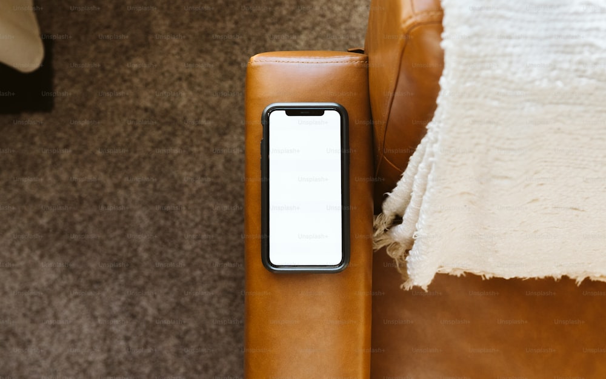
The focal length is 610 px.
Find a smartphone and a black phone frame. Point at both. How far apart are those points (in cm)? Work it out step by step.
Smartphone: at (305, 187), depth ≈ 56.1 cm
Black phone frame: at (343, 186), depth ≈ 55.9 cm
Difference in the image plane ≈ 3.5 cm
Depth difference = 56.1 - 55.9 = 0.2 cm
Straight-line distance = √(difference in the image plane² + depth difference²) = √(3.5² + 0.2²) = 3.5 cm
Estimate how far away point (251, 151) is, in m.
0.57
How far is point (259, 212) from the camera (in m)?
0.57
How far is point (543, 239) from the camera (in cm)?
55.3
